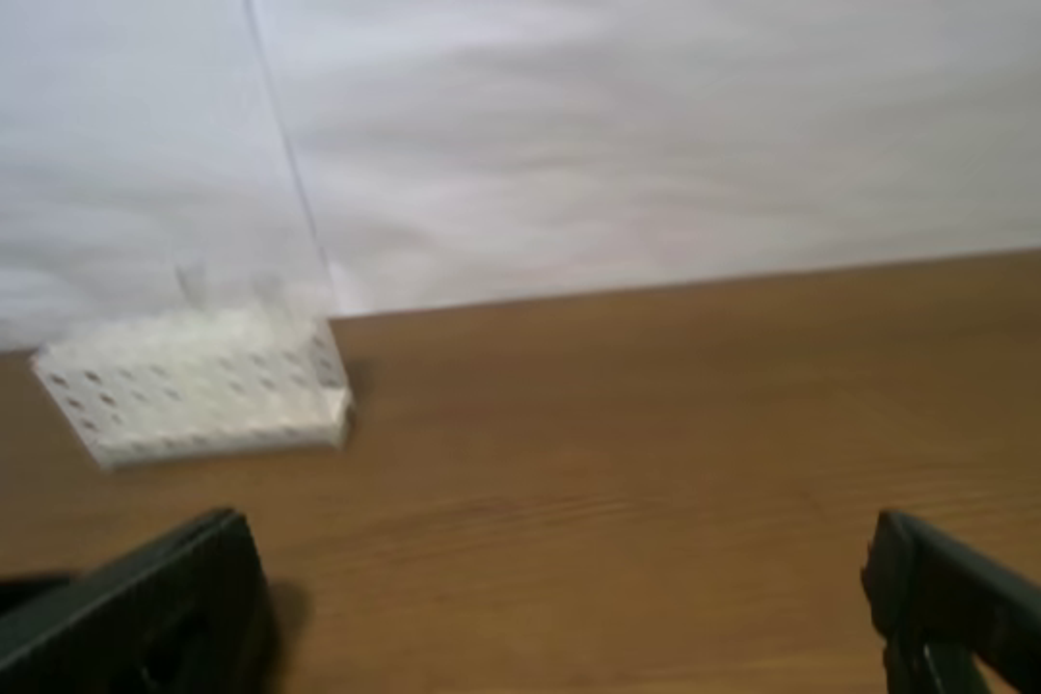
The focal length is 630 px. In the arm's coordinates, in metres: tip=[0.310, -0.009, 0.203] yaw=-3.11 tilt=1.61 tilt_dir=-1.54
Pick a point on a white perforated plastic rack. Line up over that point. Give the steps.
White perforated plastic rack: at (191, 382)
Going straight down, the gripper lands: below the picture
Error right in the picture ~ -0.281 m
Error up in the picture ~ 0.260 m
Picture right, in the arm's axes = (cos(yaw), sin(yaw)) = (cos(-3.11), sin(-3.11)) = (-1.000, -0.032)
Picture up, in the arm's axes = (-sin(yaw), cos(yaw)) = (0.032, -1.000)
Move = error right * picture right + error up * picture up = -0.281 * (-1.000, -0.032) + 0.260 * (0.032, -1.000) = (0.289, -0.251) m
Target = tip + move = (0.310, -0.009) + (0.289, -0.251) = (0.599, -0.260) m
Length of the move = sqrt(0.289**2 + (-0.251)**2) = 0.383 m
Already lined up (within 0.02 m)? 0.383 >= 0.02, so no
